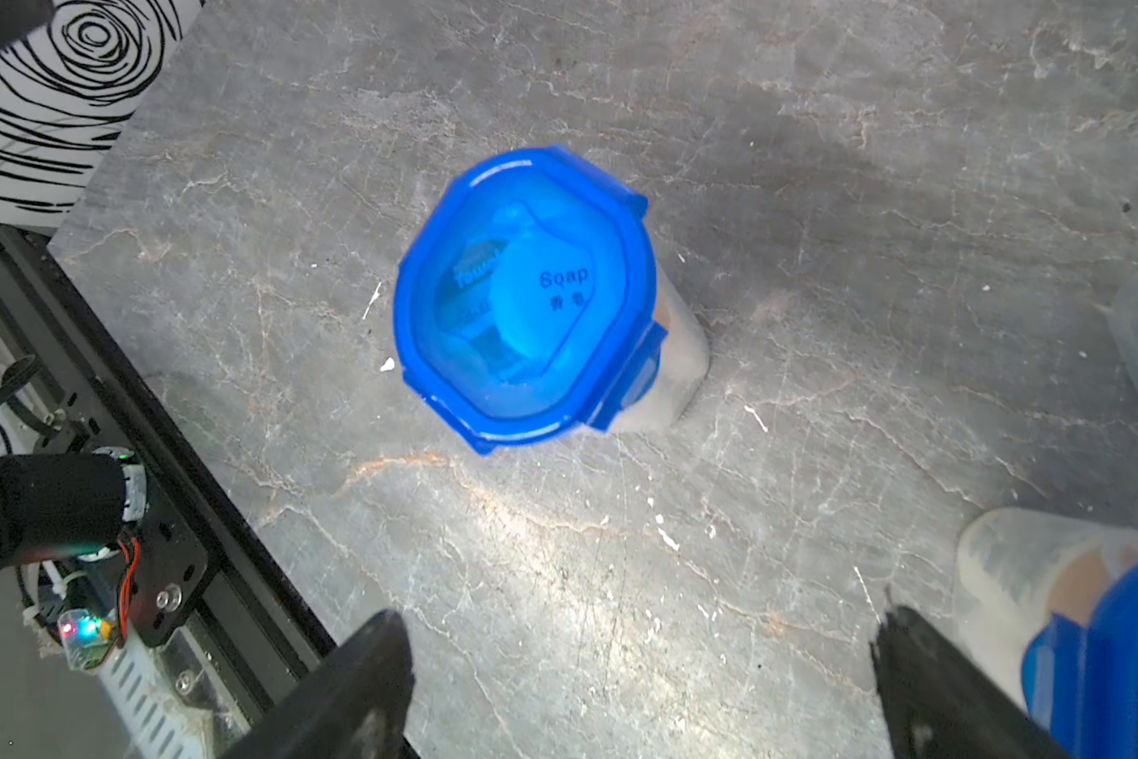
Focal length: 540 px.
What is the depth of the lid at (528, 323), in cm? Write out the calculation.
True span: about 8.6 cm
Edge pixels: (506, 153), (543, 438)
Span in pixels = sqrt((543 - 506)^2 + (438 - 153)^2) = 287 px
Depth = focal length * true span / span in pixels = 540 * 8.6 / 287 = 16.2 cm
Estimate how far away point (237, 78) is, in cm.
44.0
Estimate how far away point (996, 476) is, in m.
0.244
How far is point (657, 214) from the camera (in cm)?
31.4
